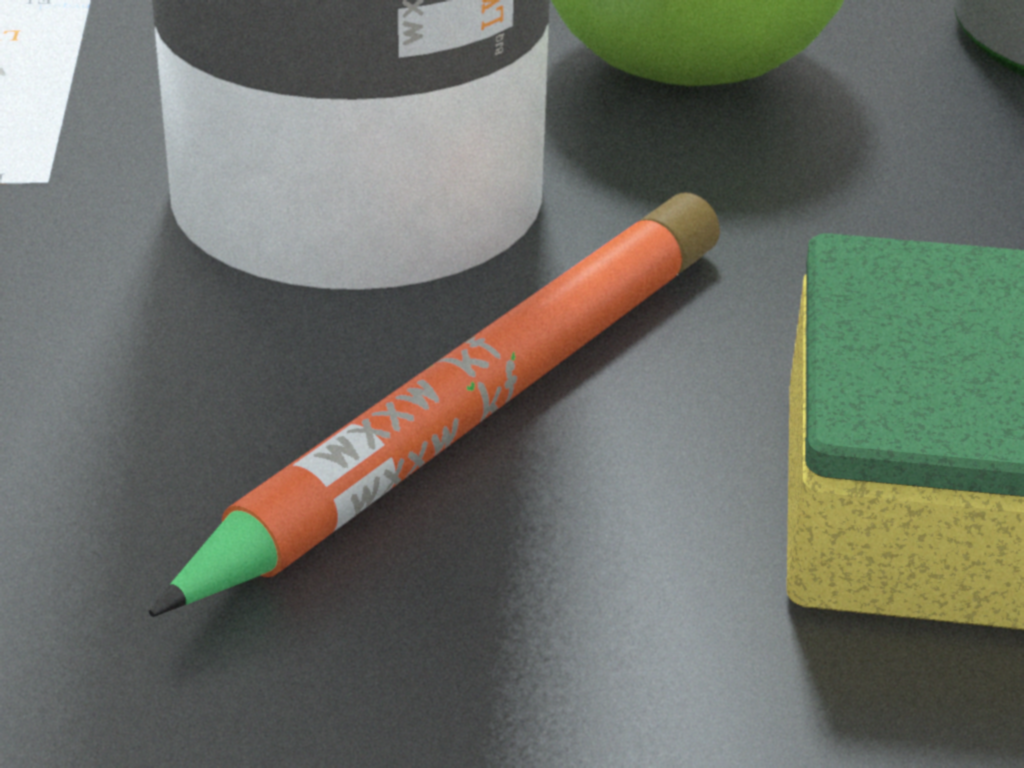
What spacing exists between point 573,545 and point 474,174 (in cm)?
8.6

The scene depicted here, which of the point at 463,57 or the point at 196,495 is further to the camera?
the point at 463,57

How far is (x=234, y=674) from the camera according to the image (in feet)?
0.92

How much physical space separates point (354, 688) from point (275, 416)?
0.222 ft

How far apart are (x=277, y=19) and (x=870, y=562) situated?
0.454 ft

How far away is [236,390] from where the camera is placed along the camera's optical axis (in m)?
0.34

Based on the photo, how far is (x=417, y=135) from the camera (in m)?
0.35

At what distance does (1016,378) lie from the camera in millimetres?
289

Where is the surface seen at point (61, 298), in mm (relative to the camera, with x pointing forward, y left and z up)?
(358, 84, 16)

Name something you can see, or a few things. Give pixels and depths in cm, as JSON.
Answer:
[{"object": "marker", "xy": [442, 403], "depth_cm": 31.6}]

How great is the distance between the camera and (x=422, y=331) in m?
0.35

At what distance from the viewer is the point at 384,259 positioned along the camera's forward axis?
360 mm

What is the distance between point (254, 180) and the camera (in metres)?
0.35

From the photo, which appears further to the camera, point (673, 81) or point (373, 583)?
point (673, 81)

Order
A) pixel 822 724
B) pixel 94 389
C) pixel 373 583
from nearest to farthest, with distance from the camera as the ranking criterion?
pixel 822 724
pixel 373 583
pixel 94 389

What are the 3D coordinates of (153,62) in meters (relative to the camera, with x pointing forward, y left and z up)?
(0.438, 0.082, 0.074)

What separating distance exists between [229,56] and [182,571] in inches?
4.05

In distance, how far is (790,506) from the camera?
0.30m
